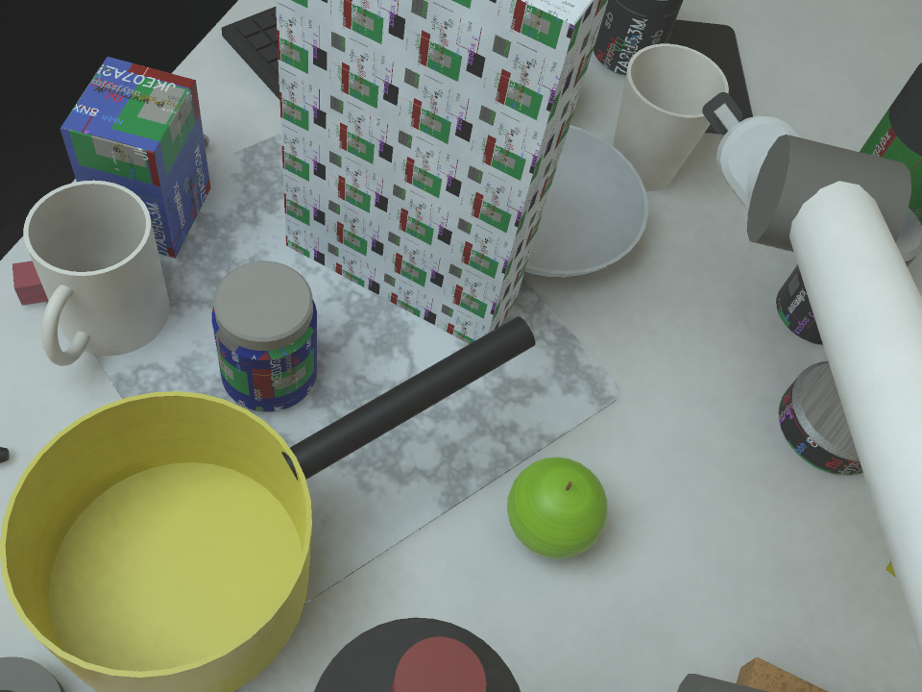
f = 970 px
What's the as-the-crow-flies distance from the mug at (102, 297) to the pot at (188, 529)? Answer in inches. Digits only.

6.5

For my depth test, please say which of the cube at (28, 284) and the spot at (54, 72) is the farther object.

spot at (54, 72)

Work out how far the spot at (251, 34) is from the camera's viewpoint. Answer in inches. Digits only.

34.6

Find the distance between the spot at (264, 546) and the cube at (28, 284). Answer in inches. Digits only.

10.4

